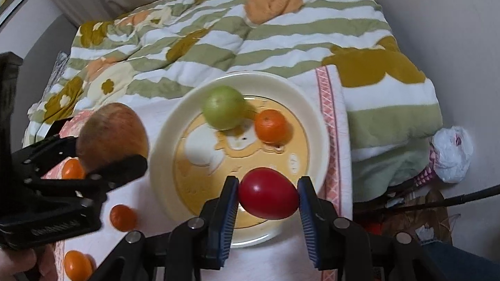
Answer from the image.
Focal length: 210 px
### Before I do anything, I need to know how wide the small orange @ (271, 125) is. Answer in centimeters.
3.5 cm

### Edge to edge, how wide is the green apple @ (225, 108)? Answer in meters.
0.047 m

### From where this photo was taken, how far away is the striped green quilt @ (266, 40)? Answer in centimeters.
63.3 cm

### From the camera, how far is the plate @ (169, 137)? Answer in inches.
9.8 in

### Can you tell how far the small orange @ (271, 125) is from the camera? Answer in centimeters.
21.6 cm

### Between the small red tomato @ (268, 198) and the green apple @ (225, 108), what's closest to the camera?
the small red tomato

